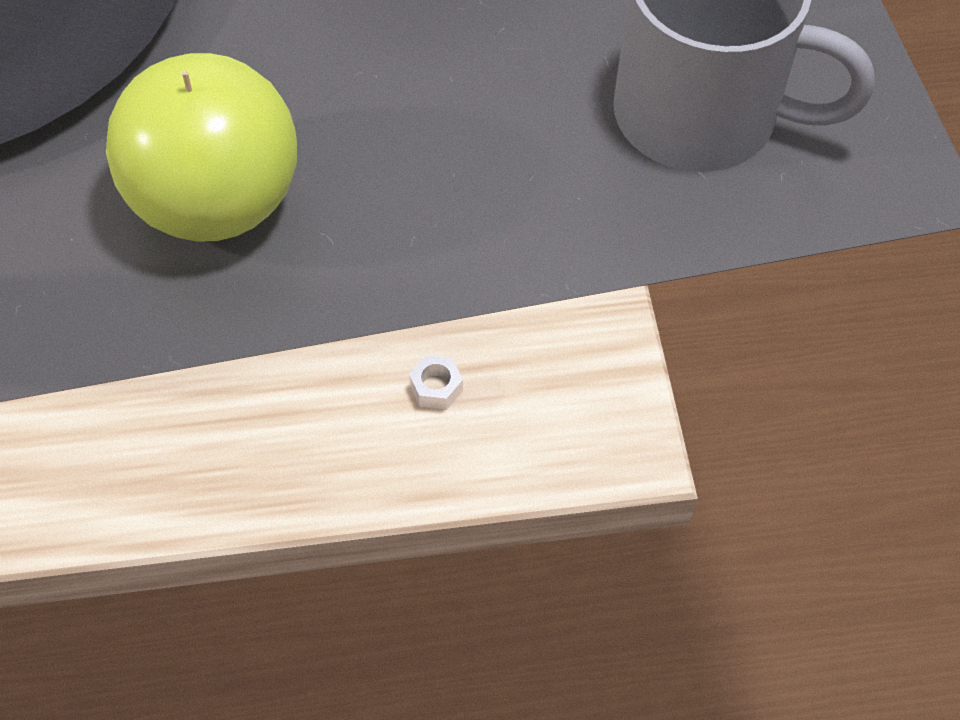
<question>Now determine: point (x=715, y=501) or the mug @ (x=722, y=86), which is farther from the camera? Answer in JSON.</question>
<answer>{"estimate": "point (x=715, y=501)"}</answer>
<question>What distance is point (x=790, y=251) from the camera at? Answer in m. Answer in JSON.</question>
<answer>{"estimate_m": 0.633}</answer>
<question>Distance between the nut @ (x=431, y=370) and the mug @ (x=722, y=86) please
Answer in m. Answer in JSON.</question>
<answer>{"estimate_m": 0.172}</answer>
<question>Farther one, point (x=761, y=681) or point (x=379, y=308)? Answer in JSON.</question>
<answer>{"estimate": "point (x=761, y=681)"}</answer>
